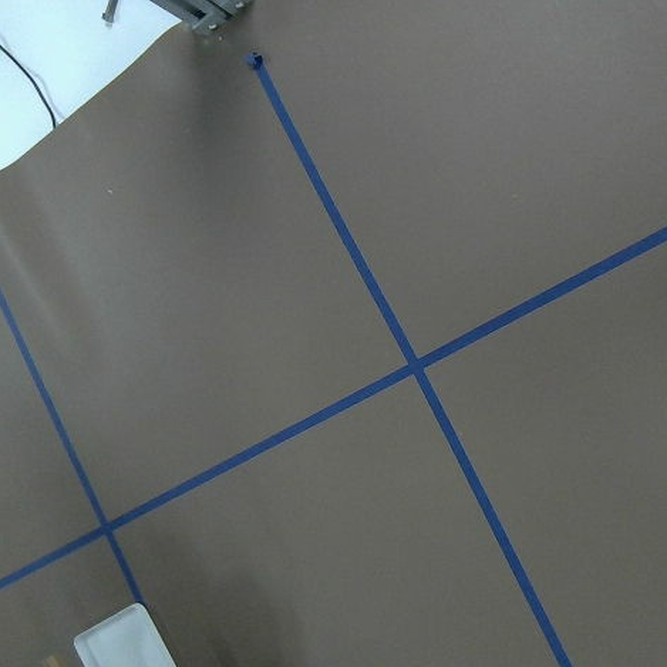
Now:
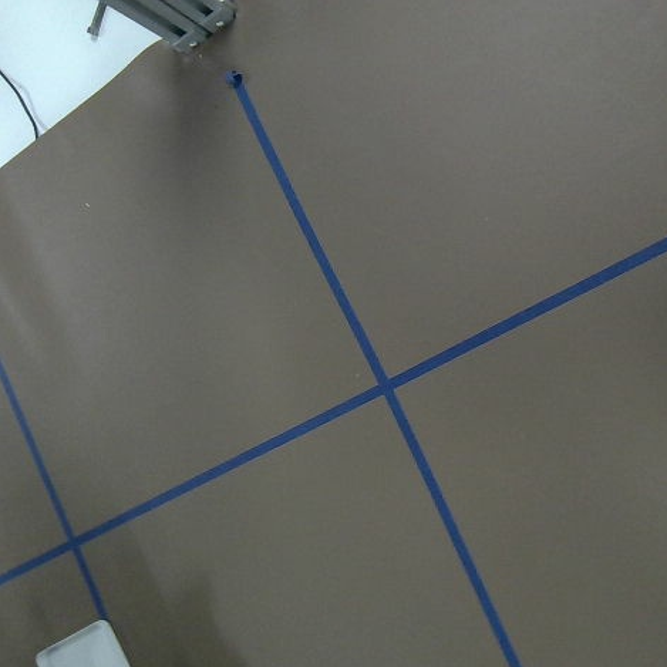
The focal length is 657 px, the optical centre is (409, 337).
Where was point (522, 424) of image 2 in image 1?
[554, 400]
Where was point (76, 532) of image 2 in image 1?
[109, 517]
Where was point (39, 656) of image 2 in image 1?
[76, 639]
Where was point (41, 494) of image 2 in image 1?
[73, 480]
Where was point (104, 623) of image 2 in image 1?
[140, 606]
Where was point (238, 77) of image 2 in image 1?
[259, 58]
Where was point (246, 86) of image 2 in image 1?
[267, 67]
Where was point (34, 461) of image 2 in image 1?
[65, 448]
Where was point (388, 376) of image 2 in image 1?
[418, 355]
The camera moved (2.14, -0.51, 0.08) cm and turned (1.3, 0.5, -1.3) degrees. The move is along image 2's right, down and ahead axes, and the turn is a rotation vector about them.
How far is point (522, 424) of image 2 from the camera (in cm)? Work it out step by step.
Same point in image 1: (554, 400)
Lens distortion: small
With the camera's turn undone = (554, 400) rotated by (-1.3, -0.5, 1.3) degrees = (547, 418)
Parallax in x = 547 - 522 = 25 px
Pixels from centre = 547 - 409 = 138 px
Depth = (focal length * move right - pixels from centre * move ahead) / parallax = (657 * 2.14 - 138 * 0.08) / 25 = (1405.98 - 11.04) / 25 = 1394.94 / 25 = 55.8 cm
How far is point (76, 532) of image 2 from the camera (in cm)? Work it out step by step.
Same point in image 1: (109, 517)
Lens distortion: small
With the camera's turn undone = (109, 517) rotated by (-1.3, -0.5, 1.3) degrees = (96, 527)
Parallax in x = 96 - 76 = 20 px
Pixels from centre = 96 - 409 = -313 px
Depth = (focal length * move right - pixels from centre * move ahead) / parallax = (657 * 2.14 - (-313) * 0.08) / 20 = (1405.98 - (-25.04)) / 20 = 1431.02 / 20 = 71.6 cm
